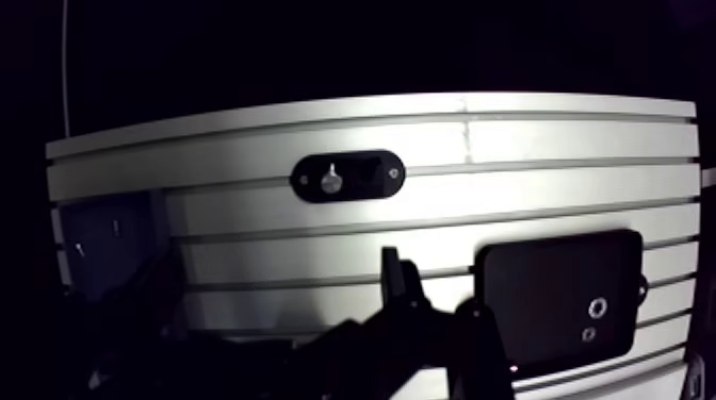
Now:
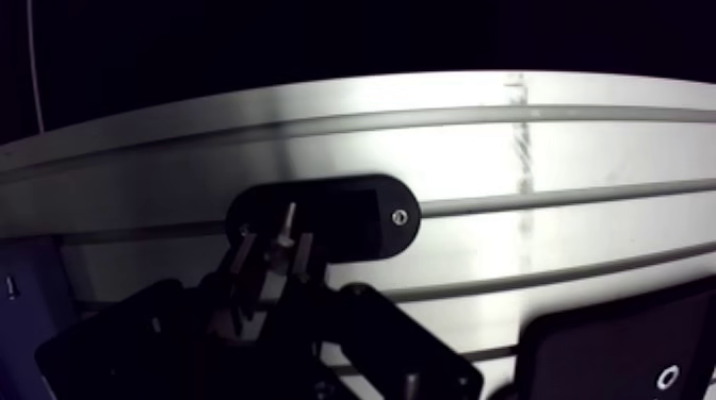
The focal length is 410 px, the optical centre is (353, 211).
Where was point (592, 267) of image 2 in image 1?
[521, 214]
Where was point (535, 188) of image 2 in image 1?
[474, 160]
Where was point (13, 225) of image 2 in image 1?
[124, 183]
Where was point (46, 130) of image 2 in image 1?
[164, 118]
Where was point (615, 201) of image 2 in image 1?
[531, 170]
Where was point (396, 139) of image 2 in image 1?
[391, 131]
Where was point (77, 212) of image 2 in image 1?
[183, 172]
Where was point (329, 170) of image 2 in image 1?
[352, 147]
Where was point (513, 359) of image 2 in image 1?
[471, 276]
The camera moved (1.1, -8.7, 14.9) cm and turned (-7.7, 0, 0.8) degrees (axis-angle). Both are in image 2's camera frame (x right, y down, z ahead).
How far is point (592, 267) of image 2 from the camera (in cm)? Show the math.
In image 1: (521, 214)
Lens distortion: too large to triangulate
Depth by eye ≈ 23.1 cm
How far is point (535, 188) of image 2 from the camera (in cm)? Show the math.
In image 1: (474, 160)
Lens distortion: too large to triangulate
Depth by eye ≈ 21.7 cm
